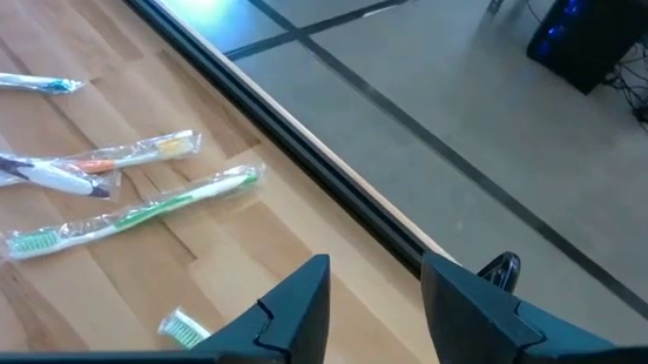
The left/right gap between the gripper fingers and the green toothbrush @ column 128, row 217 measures 18.5 centimetres to the left.
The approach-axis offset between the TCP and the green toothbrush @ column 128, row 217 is 18.2 centimetres.
